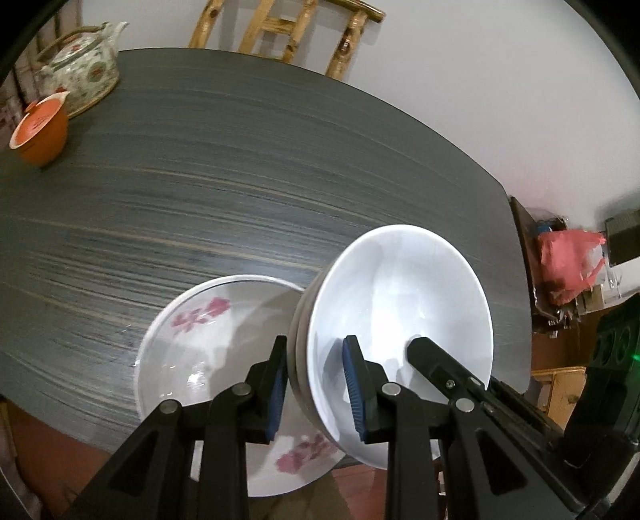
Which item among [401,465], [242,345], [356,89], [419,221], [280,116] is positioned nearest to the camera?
[401,465]

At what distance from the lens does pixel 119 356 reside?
0.449 ft

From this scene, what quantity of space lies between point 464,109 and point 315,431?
73.0 cm

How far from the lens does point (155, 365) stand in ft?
0.441

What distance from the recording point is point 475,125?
478mm

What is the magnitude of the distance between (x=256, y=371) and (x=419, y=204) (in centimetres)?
29.7

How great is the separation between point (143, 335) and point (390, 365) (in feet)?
0.586

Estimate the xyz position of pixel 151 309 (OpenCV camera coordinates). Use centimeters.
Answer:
(-12.9, 3.0, 15.8)

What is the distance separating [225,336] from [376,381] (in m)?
0.126

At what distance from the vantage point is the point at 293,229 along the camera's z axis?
0.222 metres

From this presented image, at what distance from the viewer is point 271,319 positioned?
0.181 meters

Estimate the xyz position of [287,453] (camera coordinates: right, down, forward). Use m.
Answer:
(-0.022, 0.135, 0.142)

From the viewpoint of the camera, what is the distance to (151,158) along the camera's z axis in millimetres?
185

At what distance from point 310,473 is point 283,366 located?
0.375 feet

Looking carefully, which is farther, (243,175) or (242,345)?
(243,175)

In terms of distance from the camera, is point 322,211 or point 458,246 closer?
point 322,211

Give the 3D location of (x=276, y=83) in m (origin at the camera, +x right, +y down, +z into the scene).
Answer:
(-0.059, -0.273, 0.273)

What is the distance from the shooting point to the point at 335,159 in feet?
0.870

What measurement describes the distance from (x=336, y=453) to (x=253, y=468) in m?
0.062

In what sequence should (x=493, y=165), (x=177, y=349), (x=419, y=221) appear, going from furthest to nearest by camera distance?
(x=493, y=165), (x=419, y=221), (x=177, y=349)

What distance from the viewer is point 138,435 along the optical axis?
0.045 metres

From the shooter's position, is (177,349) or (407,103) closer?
(177,349)

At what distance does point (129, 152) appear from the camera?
6.92 inches
